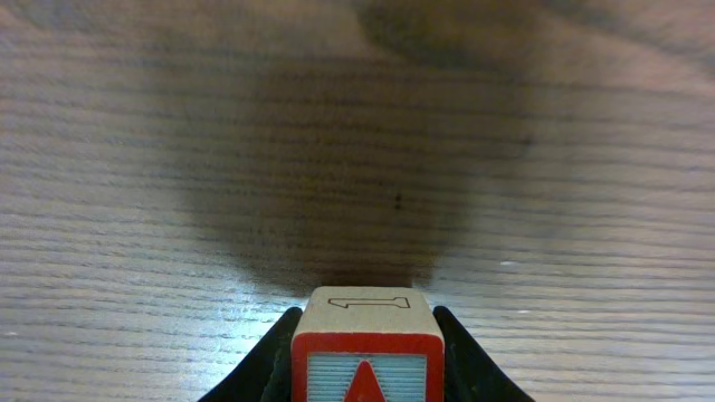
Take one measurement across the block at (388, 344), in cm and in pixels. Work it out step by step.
Actual size ≈ 3.0 cm
Edges: (292, 344), (442, 344)
Apparent size = 442 - 292 = 150 px
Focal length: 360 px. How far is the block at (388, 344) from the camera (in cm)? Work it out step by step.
Depth = focal length × actual size / apparent size = 360 × 3.0 / 150 = 7.2 cm
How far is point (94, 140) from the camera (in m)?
0.091
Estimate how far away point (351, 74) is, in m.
0.091
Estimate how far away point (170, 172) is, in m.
0.094
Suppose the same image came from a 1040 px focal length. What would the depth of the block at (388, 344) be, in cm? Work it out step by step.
Depth = focal length × actual size / apparent size = 1040 × 3.0 / 150 = 20.8 cm
